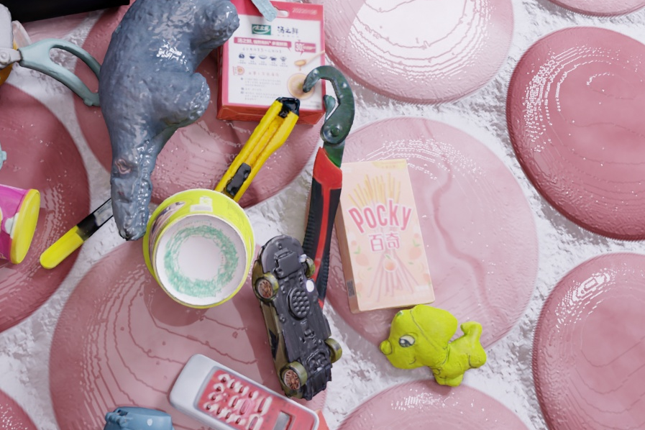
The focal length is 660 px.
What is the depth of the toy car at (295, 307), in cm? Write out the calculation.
Opposite edges: (271, 238), (318, 393)
Physical span ~ 15.4 cm
Apparent span = sqrt((318 - 271)**2 + (393 - 238)**2) = 162 px
Depth = focal length * physical span / apparent span = 660 * 15.4 / 162 = 62.7 cm
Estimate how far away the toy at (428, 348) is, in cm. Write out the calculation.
Opposite edges: (390, 325), (485, 361)
Physical span ~ 10.3 cm
Apparent span = sqrt((485 - 390)**2 + (361 - 325)**2) = 102 px
Depth = focal length * physical span / apparent span = 660 * 10.3 / 102 = 66.6 cm
